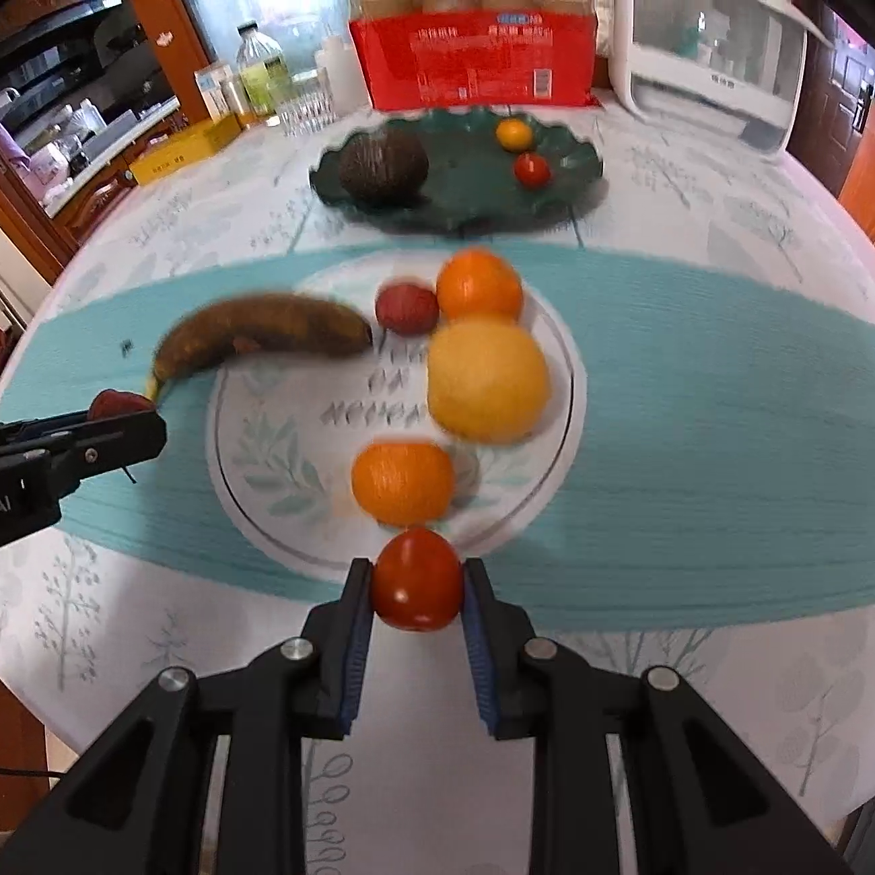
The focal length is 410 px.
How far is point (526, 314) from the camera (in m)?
0.21
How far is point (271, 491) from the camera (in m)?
0.19
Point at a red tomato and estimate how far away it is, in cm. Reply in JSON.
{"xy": [416, 587], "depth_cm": 10.7}
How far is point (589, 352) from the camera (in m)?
0.20
